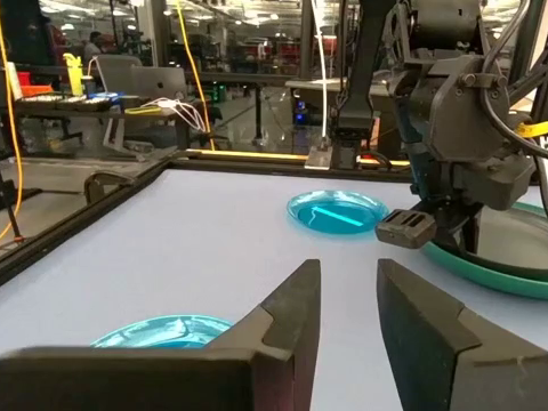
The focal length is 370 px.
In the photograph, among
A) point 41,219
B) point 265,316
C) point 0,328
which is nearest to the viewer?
point 265,316

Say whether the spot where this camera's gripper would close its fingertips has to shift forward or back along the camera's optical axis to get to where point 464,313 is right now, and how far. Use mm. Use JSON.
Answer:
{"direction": "back", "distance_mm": 40}

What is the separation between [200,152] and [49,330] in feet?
1.915

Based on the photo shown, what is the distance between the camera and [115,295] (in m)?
0.386

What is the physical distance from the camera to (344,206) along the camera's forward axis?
594mm

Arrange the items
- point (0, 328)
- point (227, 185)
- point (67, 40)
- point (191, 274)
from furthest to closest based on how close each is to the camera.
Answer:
point (67, 40) > point (227, 185) > point (191, 274) > point (0, 328)

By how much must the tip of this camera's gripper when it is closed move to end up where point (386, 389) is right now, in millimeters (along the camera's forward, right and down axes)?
(160, 63, 118)

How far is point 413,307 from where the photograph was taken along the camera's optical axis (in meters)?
0.072

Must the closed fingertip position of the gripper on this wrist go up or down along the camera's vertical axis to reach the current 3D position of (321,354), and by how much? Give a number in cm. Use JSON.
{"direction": "down", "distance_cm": 10.3}

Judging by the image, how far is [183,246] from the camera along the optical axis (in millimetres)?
480

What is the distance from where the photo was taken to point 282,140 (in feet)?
10.328

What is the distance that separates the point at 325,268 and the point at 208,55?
321.2cm

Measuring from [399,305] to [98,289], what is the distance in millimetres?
381

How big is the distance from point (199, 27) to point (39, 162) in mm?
1850

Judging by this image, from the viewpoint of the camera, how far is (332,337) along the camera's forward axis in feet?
1.051

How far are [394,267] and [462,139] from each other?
21.5 cm

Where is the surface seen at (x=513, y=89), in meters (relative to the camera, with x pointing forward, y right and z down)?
(0.642, 0.444, -0.216)

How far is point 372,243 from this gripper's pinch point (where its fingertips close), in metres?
0.389

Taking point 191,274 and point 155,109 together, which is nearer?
point 191,274

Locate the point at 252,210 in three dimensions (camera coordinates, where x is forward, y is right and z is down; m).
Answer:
(0.585, -0.031, 0.008)

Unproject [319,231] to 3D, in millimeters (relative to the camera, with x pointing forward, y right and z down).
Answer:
(517, 65, 36)

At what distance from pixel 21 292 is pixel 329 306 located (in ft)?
1.010

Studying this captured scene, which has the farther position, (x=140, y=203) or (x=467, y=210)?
(x=140, y=203)

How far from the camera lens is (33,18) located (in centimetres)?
286.0

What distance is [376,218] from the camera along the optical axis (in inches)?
21.66

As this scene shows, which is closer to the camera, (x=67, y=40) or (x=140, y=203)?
(x=140, y=203)

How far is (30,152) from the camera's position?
3.401 metres
